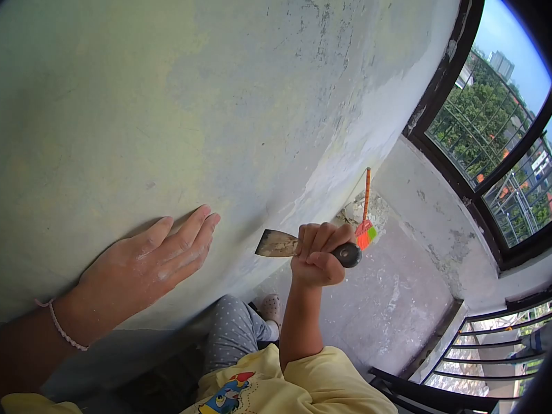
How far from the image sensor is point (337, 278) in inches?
10.19

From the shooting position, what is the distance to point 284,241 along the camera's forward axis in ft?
1.161

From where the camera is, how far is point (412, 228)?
132.8 cm

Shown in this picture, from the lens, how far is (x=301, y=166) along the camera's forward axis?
325 millimetres

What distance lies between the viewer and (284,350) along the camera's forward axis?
0.352 meters

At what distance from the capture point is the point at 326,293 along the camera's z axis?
45.39 inches

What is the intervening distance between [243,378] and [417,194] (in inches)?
53.67

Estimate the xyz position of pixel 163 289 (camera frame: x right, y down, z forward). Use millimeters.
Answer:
(-109, 82, 178)

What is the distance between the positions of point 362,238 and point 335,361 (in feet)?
3.277

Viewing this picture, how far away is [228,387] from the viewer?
0.267 meters

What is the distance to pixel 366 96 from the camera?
11.64 inches

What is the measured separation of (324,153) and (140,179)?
0.964ft

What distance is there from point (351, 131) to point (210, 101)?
1.029ft

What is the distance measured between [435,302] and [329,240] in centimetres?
150.7

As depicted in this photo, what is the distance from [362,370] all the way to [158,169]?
1.410 metres

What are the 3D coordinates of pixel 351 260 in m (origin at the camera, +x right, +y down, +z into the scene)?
(0.100, 0.067, 0.258)

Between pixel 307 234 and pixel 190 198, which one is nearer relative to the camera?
pixel 190 198

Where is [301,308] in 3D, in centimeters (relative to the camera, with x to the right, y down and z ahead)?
(4.3, 16.0, 30.9)

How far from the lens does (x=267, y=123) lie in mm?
186
